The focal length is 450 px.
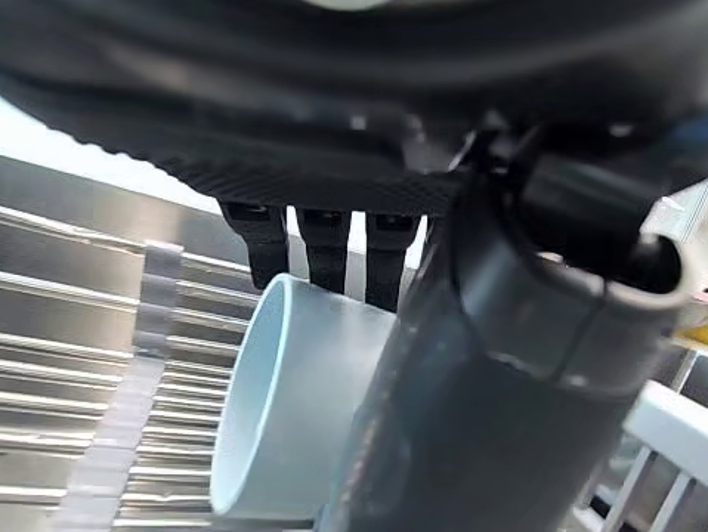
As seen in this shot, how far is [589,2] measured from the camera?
1.68 inches

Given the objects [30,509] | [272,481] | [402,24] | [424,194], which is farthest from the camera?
[30,509]

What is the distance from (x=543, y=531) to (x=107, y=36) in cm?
8.2

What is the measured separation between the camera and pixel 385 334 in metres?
0.121

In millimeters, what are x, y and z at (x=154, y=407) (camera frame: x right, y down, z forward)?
(-102, 73, 236)

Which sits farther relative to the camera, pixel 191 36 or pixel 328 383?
pixel 328 383

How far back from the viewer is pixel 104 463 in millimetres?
172

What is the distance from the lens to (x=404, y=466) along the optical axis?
0.202ft

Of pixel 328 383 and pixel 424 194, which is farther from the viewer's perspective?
pixel 328 383

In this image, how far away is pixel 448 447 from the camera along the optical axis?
57 millimetres

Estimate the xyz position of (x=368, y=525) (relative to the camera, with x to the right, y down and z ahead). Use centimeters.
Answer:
(0.2, 4.2, 6.8)

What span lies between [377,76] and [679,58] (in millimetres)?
32

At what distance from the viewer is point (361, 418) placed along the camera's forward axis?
2.84 inches

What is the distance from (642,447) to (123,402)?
0.838 ft

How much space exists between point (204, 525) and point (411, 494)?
13.9 cm

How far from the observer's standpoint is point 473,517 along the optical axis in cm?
5.9

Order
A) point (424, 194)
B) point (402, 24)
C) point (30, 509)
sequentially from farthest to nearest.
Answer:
point (30, 509), point (424, 194), point (402, 24)

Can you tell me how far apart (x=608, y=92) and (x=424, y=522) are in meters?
0.060

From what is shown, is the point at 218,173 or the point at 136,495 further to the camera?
the point at 136,495

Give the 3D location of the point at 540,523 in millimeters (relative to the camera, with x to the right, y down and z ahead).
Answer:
(27, 37, 59)

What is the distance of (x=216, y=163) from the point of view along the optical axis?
7.3 centimetres

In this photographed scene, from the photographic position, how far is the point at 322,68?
49mm

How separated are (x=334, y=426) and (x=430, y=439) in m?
0.053
